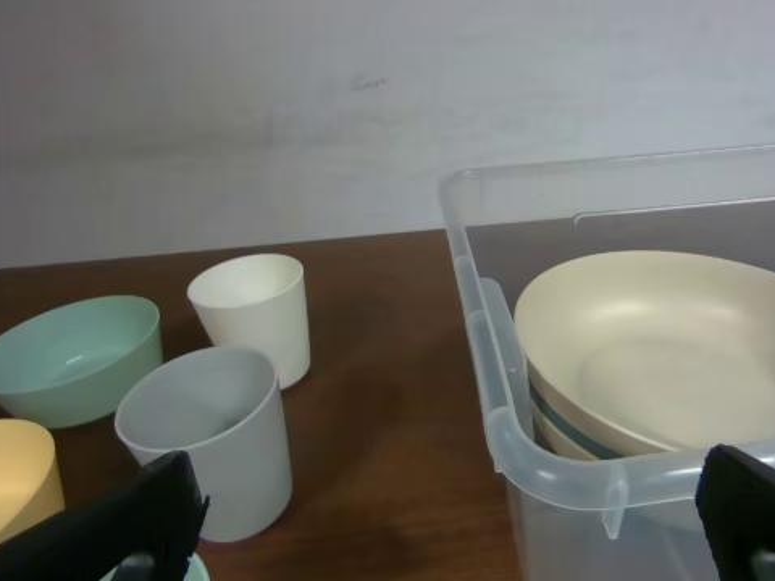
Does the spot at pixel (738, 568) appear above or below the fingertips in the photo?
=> Below
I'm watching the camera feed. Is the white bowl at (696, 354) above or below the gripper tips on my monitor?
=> Above
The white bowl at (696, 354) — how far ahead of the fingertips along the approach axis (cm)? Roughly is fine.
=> Approximately 23 centimetres
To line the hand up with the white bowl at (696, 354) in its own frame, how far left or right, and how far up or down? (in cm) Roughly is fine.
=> 16 centimetres right, then 12 centimetres down
